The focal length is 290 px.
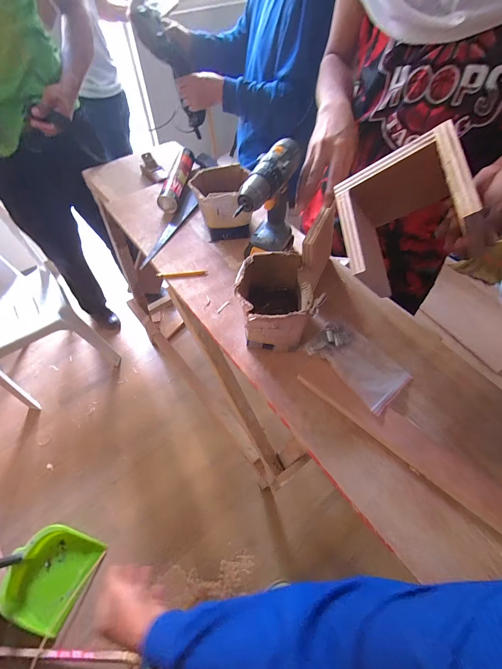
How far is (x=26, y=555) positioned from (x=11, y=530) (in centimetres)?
16.0

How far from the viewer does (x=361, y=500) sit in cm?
38.6

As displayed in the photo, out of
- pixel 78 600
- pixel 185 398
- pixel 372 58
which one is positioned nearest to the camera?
pixel 372 58

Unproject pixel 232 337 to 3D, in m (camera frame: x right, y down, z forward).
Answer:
(-0.034, 0.006, 0.533)

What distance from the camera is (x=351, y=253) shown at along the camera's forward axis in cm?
40.6

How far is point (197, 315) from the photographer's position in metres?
0.560

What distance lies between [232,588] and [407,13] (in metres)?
1.516

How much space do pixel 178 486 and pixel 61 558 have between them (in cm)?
45.9

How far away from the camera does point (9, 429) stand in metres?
1.294

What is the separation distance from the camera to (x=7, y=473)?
1205mm

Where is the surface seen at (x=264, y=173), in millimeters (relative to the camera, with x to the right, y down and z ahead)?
(20, -245, 434)

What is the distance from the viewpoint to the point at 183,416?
138.5 centimetres

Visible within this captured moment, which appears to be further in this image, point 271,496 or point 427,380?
point 271,496

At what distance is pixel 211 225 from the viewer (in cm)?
62.9

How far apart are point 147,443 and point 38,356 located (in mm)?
805

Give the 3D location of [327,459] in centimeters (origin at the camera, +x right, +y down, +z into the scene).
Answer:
(11.1, 18.1, 41.3)

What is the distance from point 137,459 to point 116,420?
0.696 feet

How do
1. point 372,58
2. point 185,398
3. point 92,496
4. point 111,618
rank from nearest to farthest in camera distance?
point 111,618 → point 372,58 → point 92,496 → point 185,398

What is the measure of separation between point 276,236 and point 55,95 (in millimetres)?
680

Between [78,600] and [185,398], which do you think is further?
[185,398]

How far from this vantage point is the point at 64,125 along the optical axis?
2.458 feet

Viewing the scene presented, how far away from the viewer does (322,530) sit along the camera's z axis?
1108 mm
